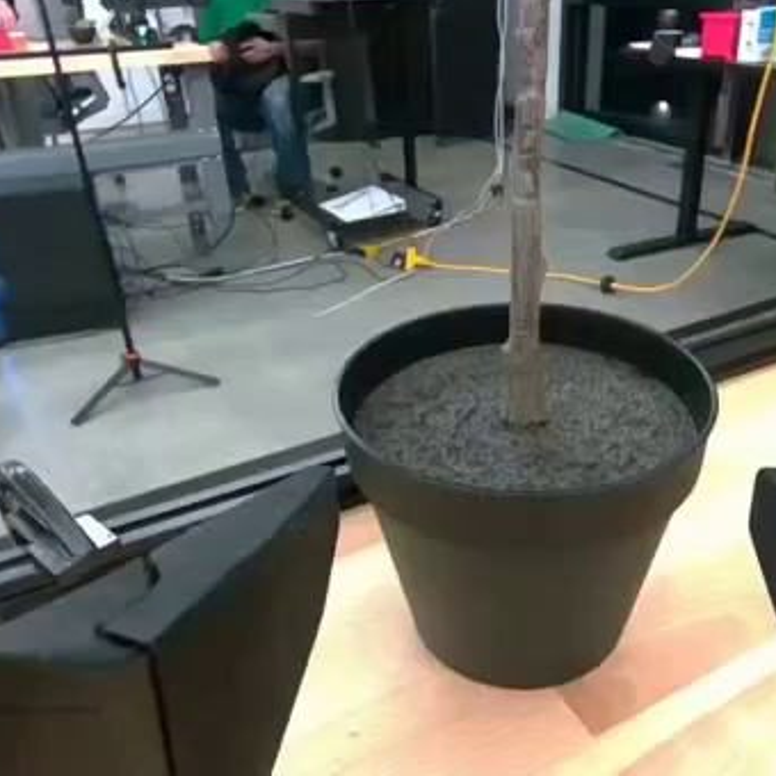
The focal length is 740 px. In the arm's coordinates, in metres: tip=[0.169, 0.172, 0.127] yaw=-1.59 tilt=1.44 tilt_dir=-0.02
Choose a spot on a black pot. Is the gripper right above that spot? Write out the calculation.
Black pot: at (523, 567)
Where the gripper would land: below the picture
Error right in the picture ≈ 0.009 m
Error up in the picture ≈ 0.067 m
Picture right, in the arm's axes = (cos(yaw), sin(yaw)) = (cos(-1.59), sin(-1.59)) = (-0.019, -1.000)
Picture up, in the arm's axes = (-sin(yaw), cos(yaw)) = (1.000, -0.019)
Move = error right × picture right + error up × picture up = 0.009 × (-0.019, -1.000) + 0.067 × (1.000, -0.019) = (0.067, -0.010) m
Target = tip + move = (0.169, 0.172) + (0.067, -0.010) = (0.236, 0.162) m
Distance to move = √(0.067² + (-0.010)²) = 0.068 m
Lined up (within 0.02 m)? 0.068 ≥ 0.02, so no
